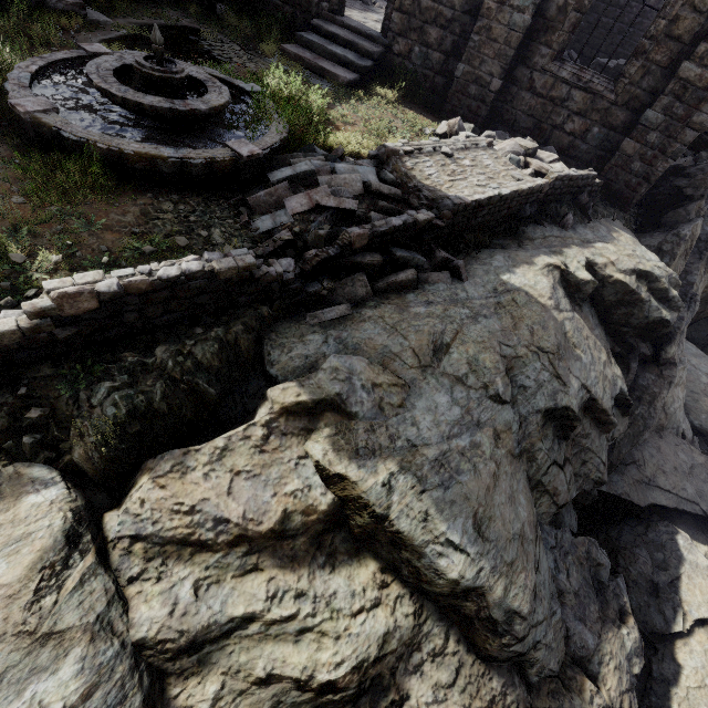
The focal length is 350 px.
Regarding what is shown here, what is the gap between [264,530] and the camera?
10.7 feet

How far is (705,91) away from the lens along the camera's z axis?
26.9 ft

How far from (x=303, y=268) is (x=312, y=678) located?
4.26 meters

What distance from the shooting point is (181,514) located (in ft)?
10.3

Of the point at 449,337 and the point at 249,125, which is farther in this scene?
the point at 249,125

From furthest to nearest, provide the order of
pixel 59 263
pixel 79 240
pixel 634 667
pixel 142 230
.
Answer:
pixel 634 667, pixel 142 230, pixel 79 240, pixel 59 263

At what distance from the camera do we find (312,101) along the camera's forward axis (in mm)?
8109

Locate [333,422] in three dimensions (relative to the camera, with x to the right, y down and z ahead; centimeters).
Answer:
(-22, 73, 377)

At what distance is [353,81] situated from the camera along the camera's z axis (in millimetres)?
10367

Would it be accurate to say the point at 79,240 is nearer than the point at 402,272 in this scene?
Yes

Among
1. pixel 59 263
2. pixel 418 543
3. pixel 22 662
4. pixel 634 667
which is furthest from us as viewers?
pixel 634 667

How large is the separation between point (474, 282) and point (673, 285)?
21.7ft

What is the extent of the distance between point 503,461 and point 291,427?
270 cm

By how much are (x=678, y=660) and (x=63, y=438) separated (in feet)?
37.1

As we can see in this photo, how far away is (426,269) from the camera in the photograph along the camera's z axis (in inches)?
228

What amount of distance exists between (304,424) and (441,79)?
1200 cm

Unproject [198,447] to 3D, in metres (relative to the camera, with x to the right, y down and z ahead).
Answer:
(-1.47, 0.88, 3.35)

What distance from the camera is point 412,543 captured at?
345 centimetres

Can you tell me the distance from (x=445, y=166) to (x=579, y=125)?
6.02 metres

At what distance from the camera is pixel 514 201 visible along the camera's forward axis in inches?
287

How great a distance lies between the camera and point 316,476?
3621 millimetres

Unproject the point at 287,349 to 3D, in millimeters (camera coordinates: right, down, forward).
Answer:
(-808, -60, 4273)

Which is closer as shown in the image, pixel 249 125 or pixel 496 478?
pixel 496 478
